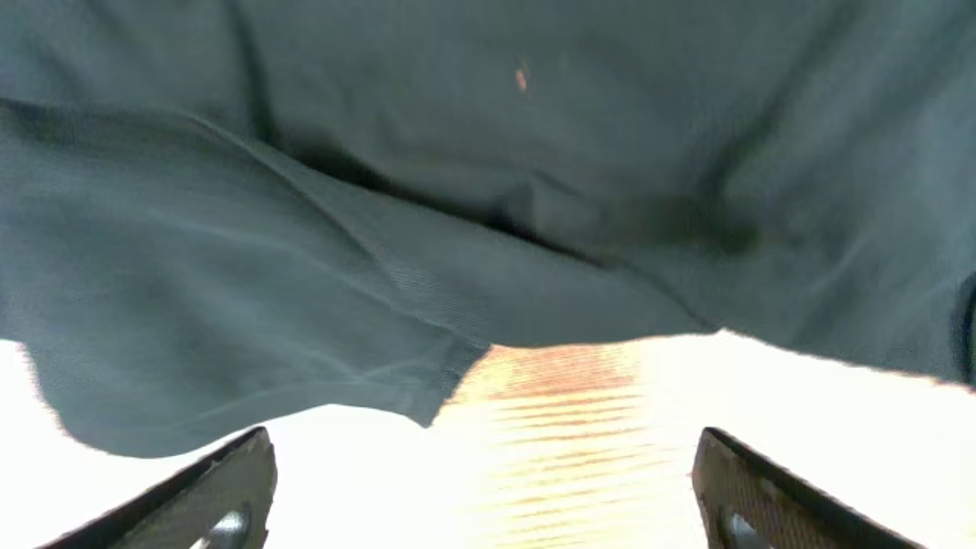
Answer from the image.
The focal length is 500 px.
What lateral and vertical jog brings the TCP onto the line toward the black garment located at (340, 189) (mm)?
The offset is 58 mm to the left and 17 mm up.
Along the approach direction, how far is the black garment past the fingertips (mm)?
Around 119 mm forward.
